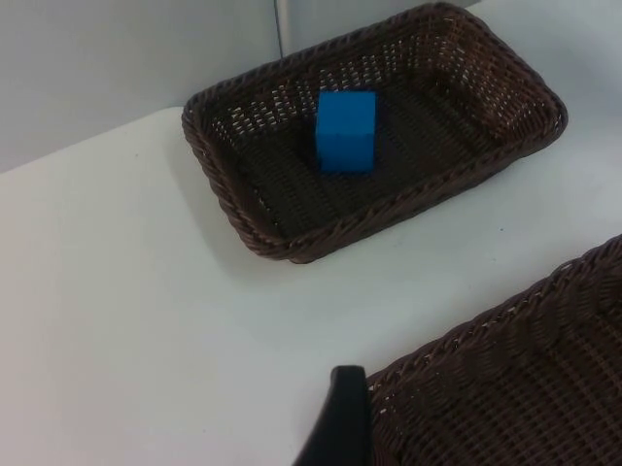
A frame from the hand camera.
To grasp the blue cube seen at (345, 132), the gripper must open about two inches.
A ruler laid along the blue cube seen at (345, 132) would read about three inches.
